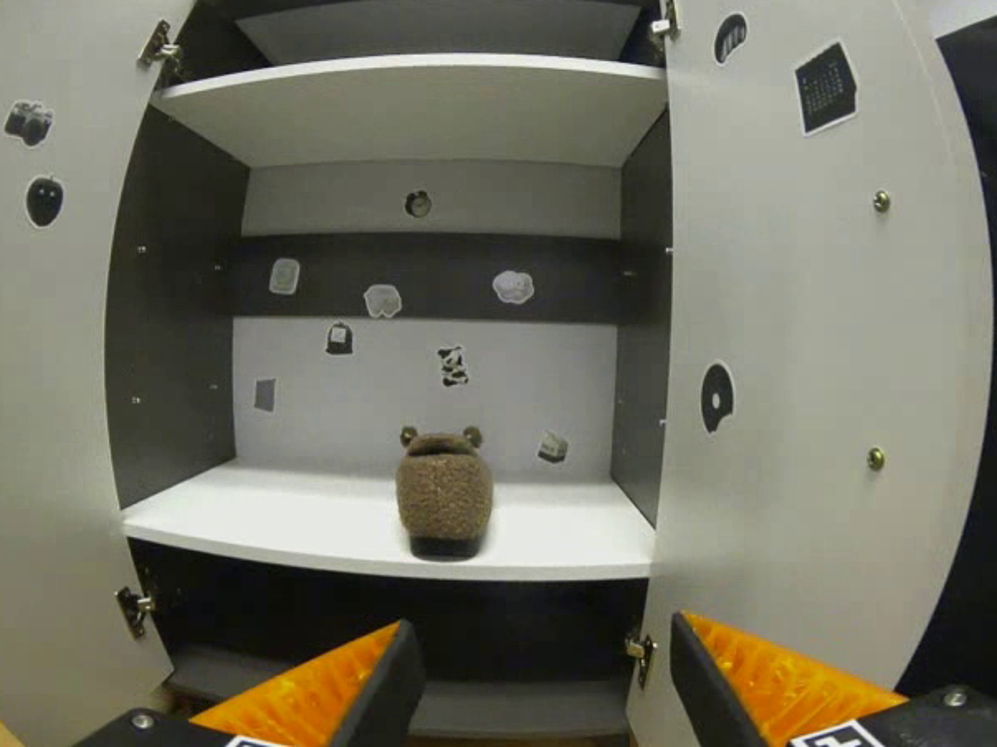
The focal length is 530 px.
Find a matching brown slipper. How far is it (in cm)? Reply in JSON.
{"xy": [443, 496], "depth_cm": 38.8}
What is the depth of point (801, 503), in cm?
21.1
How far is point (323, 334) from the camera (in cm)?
65.4
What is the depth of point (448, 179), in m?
0.648
